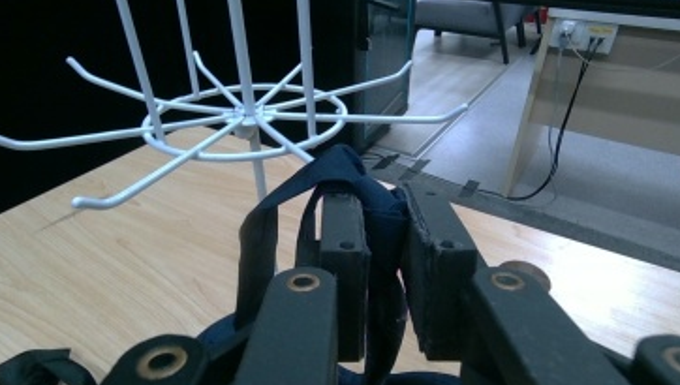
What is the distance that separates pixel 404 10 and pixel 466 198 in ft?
2.83

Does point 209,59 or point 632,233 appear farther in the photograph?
point 632,233

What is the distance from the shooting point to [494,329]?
6.2cm

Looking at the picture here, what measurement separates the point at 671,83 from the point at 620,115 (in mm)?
148

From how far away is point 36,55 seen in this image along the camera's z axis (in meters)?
0.88

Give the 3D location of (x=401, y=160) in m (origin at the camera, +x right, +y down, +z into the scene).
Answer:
(0.279, -0.145, 1.865)

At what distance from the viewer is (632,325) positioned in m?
0.34

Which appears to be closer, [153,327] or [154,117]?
[154,117]

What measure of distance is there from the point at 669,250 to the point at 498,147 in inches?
31.73

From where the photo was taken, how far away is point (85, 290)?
0.38 meters

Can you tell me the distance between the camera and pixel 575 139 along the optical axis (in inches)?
77.86

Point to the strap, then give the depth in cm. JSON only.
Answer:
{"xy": [384, 237], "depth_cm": 9.6}

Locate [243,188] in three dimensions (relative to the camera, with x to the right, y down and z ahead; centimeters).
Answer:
(-12.2, -0.5, 51.9)

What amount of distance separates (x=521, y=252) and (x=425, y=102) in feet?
6.89

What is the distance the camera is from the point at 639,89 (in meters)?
1.19

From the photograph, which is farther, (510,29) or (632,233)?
(510,29)

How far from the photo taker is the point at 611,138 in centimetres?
129.7

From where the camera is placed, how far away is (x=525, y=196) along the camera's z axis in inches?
63.22
